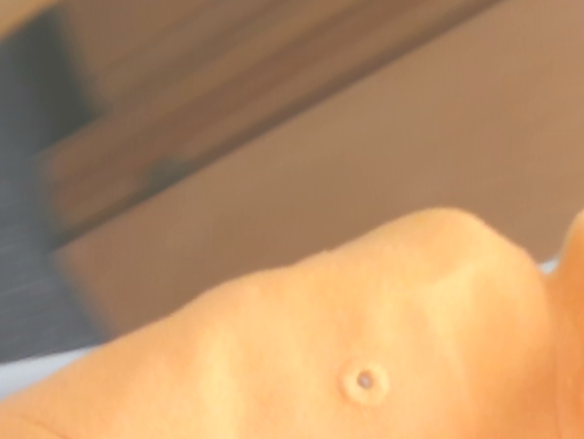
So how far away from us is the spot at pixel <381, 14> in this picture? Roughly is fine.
212 centimeters
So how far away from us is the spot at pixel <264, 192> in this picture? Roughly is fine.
223 centimeters
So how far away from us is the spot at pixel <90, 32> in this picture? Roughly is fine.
250 centimeters
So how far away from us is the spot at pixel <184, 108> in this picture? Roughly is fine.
238 centimeters
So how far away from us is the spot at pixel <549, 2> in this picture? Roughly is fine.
191 centimeters
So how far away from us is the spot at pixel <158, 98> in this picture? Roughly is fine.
241 centimeters
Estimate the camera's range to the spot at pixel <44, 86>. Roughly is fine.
246 centimeters
